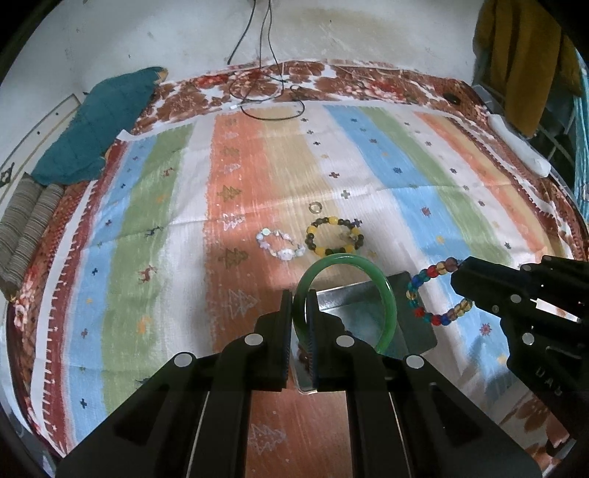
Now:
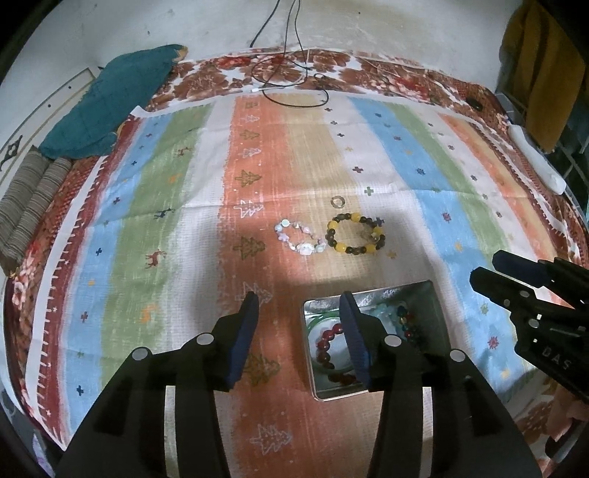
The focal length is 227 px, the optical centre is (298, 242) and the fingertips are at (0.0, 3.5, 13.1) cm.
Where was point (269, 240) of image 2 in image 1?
[252, 249]
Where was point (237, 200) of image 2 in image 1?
[220, 214]
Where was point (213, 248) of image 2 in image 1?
[200, 260]
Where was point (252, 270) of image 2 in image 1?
[237, 278]
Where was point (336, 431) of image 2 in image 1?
[329, 429]
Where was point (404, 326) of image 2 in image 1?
[386, 320]
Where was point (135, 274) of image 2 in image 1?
[129, 290]
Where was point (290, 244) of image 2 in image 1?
[271, 251]
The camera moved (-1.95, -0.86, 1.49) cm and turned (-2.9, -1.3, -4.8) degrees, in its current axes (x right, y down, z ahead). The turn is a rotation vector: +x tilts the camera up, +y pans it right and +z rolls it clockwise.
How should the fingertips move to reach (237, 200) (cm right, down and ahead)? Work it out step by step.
Match in image 1: (220, 214)
Lens distortion: small
Corrected for the turn = (220, 214) rotated by (2.9, 1.3, 4.8) degrees = (228, 196)
Disparity in x = 228 − 237 = -9 px, too small to triangulate
Estimated depth ≈ 32.9 cm
Right of the camera ≈ -9.1 cm
Down from the camera ≈ -6.4 cm
From the fingertips = (right, down, depth) − fingertips = (-9.1, -6.4, 32.9) − (0.0, 3.5, 13.1) = (-9.1, -9.9, 19.8) cm
Between the fingers? no
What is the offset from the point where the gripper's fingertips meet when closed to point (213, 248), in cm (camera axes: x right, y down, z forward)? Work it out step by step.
Match in image 1: (200, 260)
Lens distortion: small
Corrected for the turn = (200, 260) rotated by (2.9, 1.3, 4.8) degrees = (206, 240)
Disparity in y = 240 − 248 = -8 px, too small to triangulate
Estimated depth ≈ 28.4 cm
Right of the camera ≈ -11.1 cm
Down from the camera ≈ 0.7 cm
From the fingertips = (right, down, depth) − fingertips = (-11.1, 0.7, 28.4) − (0.0, 3.5, 13.1) = (-11.1, -2.8, 15.3) cm
Between the fingers? no
